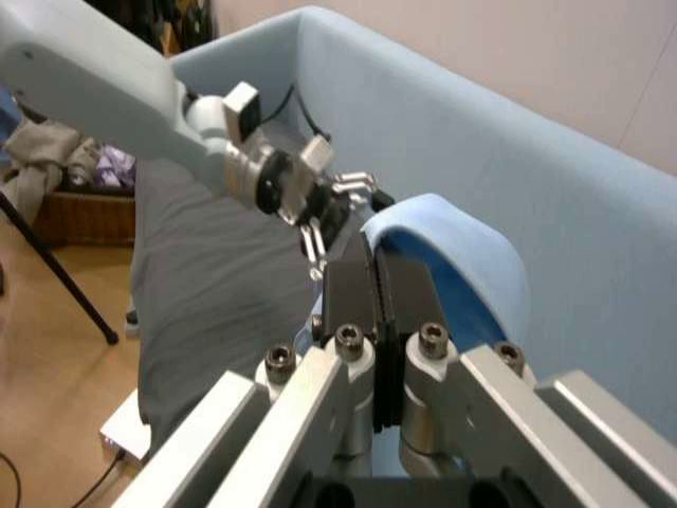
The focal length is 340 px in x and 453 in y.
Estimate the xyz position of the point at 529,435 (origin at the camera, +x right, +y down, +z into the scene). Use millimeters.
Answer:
(36, 25, 62)

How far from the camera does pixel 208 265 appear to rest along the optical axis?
732 mm

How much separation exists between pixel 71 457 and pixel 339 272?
1.171m

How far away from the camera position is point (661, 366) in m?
0.461

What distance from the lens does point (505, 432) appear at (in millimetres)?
68

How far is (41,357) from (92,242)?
41.9cm

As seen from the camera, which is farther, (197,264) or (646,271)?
(197,264)

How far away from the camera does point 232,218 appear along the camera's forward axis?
84.0 cm

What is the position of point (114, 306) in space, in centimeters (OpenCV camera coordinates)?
(-80.8, 13.9, 125.4)

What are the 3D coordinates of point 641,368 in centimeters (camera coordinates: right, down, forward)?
(43.3, 12.0, 47.9)

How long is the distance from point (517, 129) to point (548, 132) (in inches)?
2.06

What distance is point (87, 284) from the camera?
1296 millimetres

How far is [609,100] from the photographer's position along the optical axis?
0.598m

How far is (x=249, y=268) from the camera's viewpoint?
0.728 meters

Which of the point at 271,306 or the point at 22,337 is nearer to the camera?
the point at 271,306

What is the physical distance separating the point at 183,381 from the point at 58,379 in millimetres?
813

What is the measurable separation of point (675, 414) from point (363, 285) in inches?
22.68

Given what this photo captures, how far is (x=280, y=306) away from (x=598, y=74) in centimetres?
66.1

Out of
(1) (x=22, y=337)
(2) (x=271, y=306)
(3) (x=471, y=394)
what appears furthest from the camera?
(1) (x=22, y=337)

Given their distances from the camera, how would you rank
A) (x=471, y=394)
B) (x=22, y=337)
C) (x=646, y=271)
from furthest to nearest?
(x=22, y=337) > (x=646, y=271) > (x=471, y=394)

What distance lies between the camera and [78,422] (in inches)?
39.32

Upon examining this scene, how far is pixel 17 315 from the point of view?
1.198 m

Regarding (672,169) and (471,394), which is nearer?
(471,394)
